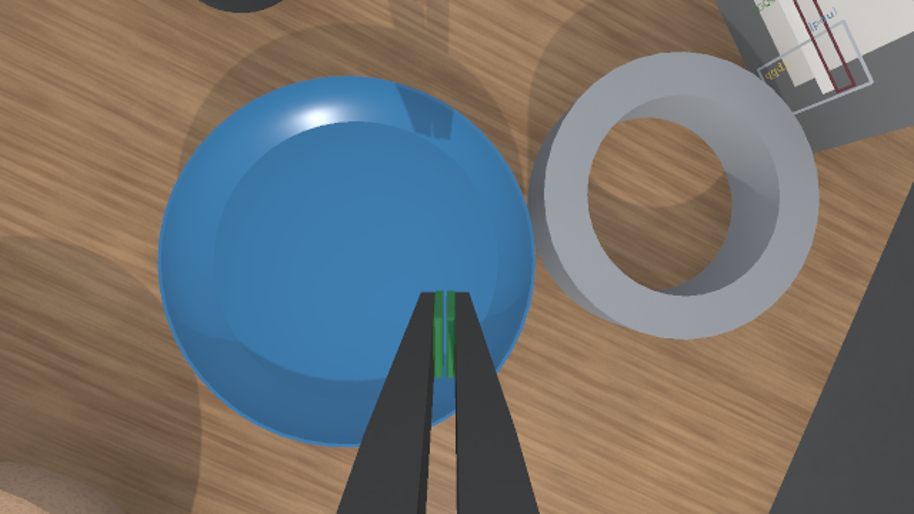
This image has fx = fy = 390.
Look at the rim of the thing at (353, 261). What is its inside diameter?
Approximately 13.4 cm.

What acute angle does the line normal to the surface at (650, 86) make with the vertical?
Approximately 0 deg.

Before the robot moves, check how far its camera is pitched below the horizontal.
Approximately 86 deg.

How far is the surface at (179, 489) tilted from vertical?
Approximately 90 deg.

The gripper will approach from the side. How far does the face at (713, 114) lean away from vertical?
Approximately 0 deg.

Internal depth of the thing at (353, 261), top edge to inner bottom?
Approximately 1.4 cm.

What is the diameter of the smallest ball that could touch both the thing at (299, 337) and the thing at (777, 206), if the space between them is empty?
Approximately 0.4 cm.

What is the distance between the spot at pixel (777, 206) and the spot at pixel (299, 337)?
Approximately 19.3 cm.

